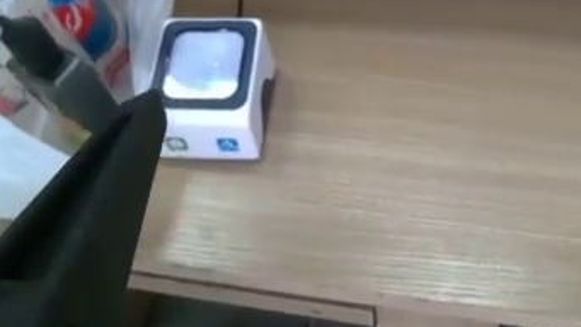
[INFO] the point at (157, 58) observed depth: 43.4 cm
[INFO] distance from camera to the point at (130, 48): 47.6 cm
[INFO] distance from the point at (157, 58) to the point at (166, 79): 2.2 cm
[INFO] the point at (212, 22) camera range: 43.7 cm
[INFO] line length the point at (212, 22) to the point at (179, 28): 2.7 cm
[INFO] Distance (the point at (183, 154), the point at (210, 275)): 10.0 cm
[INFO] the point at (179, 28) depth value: 44.3 cm
